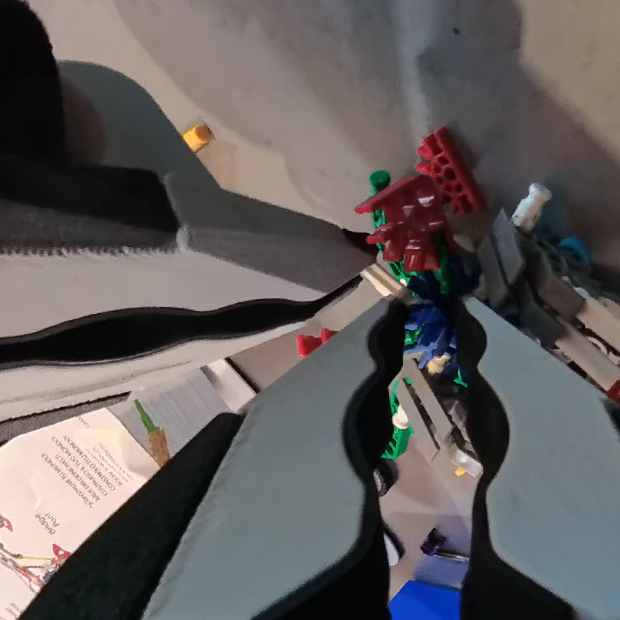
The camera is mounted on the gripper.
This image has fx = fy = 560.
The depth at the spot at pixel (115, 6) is 22 cm.
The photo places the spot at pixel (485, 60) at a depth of 13 cm.
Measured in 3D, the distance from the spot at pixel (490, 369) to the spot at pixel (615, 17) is 7 cm.
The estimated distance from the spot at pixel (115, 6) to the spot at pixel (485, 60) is 14 cm.
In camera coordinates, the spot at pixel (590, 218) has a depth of 13 cm.
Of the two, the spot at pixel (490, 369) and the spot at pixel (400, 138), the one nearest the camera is the spot at pixel (490, 369).
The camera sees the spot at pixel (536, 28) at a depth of 11 cm.
